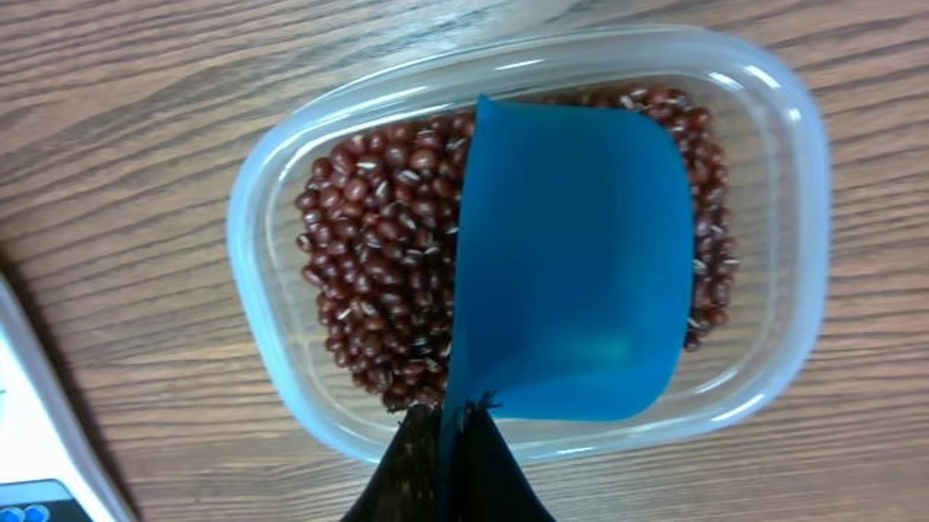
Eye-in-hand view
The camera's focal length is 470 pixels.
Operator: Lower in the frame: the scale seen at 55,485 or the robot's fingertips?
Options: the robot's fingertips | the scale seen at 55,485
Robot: the scale seen at 55,485
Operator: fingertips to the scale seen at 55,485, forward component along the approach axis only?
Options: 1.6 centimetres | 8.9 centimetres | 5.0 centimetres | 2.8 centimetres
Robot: 8.9 centimetres
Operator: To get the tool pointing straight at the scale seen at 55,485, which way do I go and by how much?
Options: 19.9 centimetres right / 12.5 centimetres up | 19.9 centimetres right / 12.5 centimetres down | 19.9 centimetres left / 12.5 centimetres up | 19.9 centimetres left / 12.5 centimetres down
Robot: 19.9 centimetres left / 12.5 centimetres down
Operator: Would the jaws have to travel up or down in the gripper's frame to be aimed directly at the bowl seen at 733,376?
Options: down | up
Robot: down
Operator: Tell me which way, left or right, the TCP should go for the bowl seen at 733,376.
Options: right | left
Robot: right
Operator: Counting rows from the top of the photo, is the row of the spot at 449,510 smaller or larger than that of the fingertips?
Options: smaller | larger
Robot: larger
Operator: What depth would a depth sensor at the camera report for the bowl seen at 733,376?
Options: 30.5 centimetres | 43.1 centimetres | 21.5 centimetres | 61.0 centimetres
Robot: 21.5 centimetres
